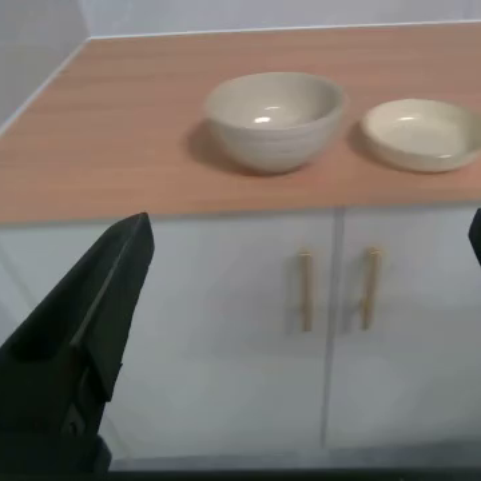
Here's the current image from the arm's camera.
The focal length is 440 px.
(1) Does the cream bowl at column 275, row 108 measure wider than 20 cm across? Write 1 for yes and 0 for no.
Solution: 0
